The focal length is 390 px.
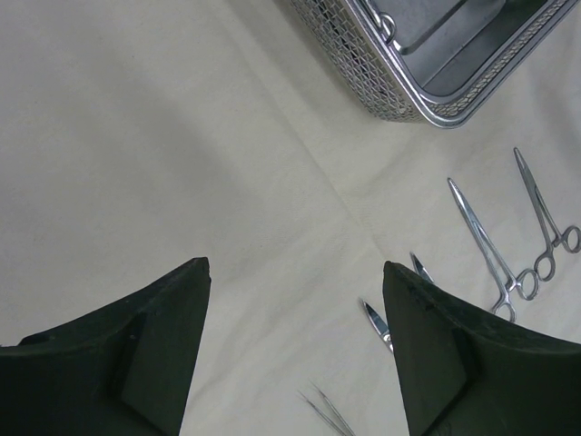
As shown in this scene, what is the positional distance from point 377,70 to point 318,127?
0.062 meters

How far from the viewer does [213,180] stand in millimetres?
251

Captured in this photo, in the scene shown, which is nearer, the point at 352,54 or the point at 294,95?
the point at 352,54

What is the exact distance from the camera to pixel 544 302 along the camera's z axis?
37.9 centimetres

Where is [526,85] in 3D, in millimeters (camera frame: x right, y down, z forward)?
(203, -113, 328)

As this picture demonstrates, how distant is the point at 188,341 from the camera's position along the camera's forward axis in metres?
0.123

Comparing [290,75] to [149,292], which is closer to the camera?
[149,292]

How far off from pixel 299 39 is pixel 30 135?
16.8 cm

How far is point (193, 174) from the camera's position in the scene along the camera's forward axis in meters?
0.246

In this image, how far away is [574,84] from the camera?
34.7cm

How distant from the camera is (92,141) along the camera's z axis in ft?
0.736

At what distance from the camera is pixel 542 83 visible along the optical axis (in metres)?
0.333

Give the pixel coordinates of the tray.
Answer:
(425,90)

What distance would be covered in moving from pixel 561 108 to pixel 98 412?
0.415m

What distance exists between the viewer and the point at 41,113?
214 mm

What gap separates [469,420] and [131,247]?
8.41 inches

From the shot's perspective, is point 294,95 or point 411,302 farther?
point 294,95

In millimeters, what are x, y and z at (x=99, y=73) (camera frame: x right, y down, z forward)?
(-106, -81, 220)

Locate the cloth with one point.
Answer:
[98, 136]
